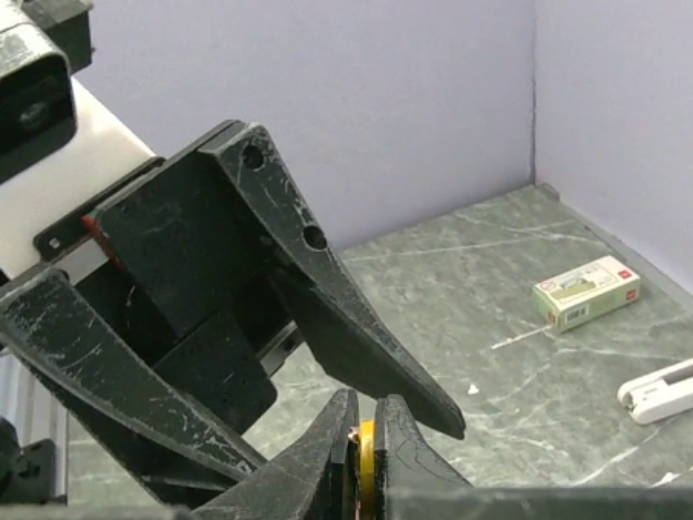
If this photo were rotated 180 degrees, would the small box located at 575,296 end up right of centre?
No.

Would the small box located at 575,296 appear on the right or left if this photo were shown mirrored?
Left.

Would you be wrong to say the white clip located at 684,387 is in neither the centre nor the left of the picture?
No.

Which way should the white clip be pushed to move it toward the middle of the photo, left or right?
Left.

